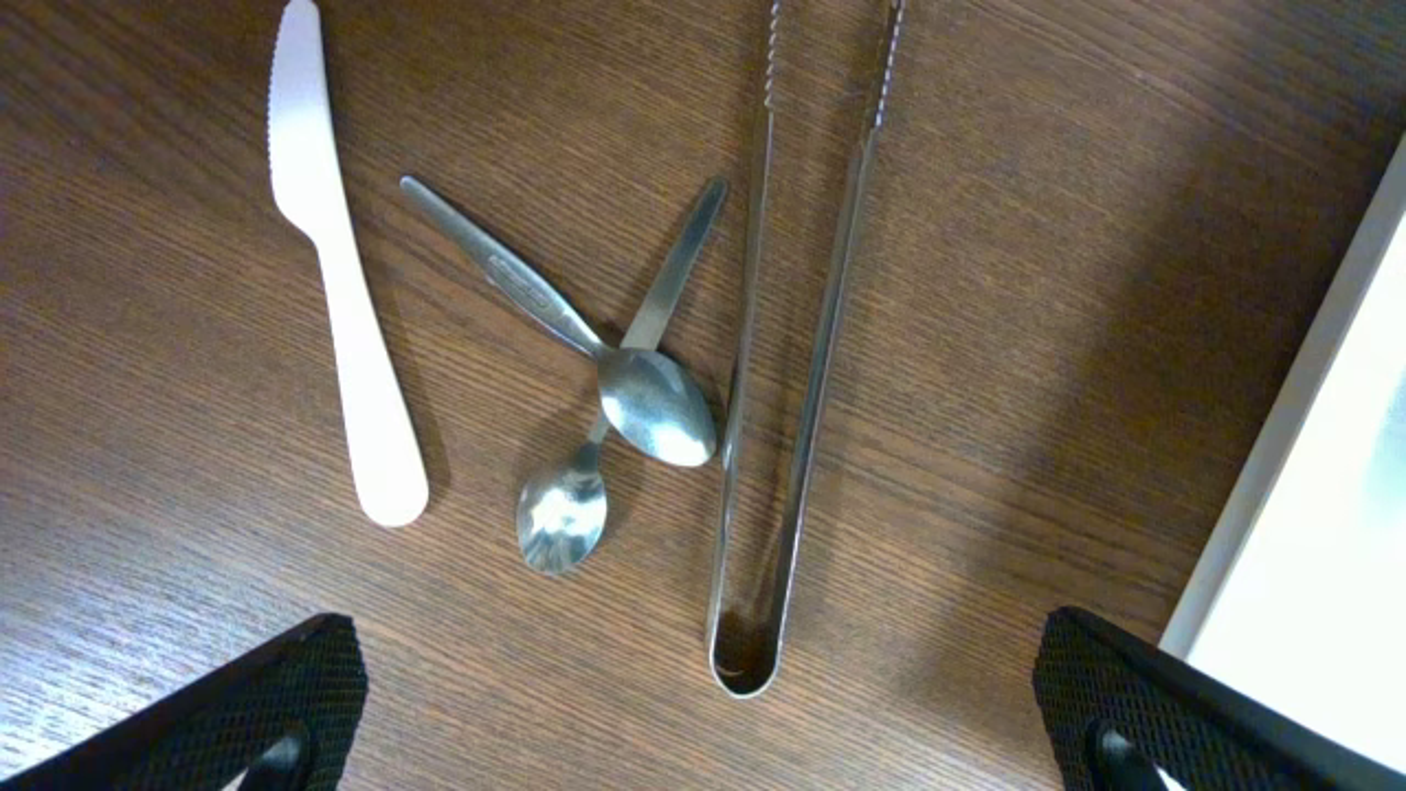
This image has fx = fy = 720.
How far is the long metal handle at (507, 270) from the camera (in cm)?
23.4
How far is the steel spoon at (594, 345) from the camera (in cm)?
23.3
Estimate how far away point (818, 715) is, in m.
0.23
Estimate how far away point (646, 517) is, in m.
0.23
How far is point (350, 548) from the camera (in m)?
0.23
